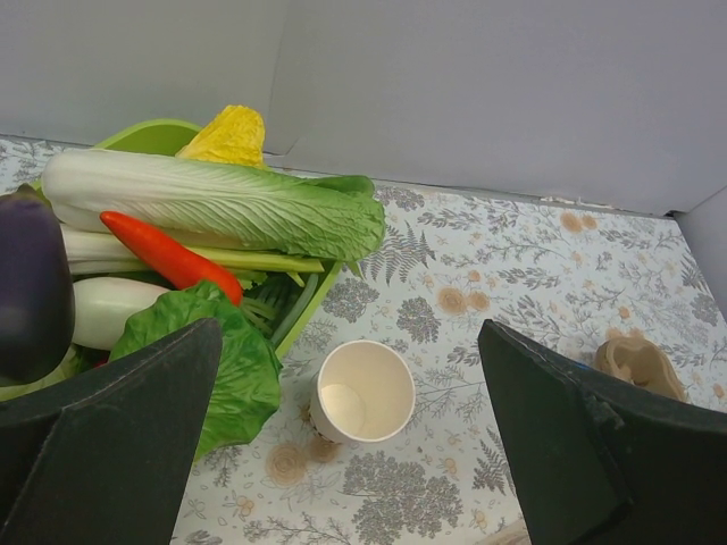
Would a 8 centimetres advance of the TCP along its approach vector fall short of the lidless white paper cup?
Yes.

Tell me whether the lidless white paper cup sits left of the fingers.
No.

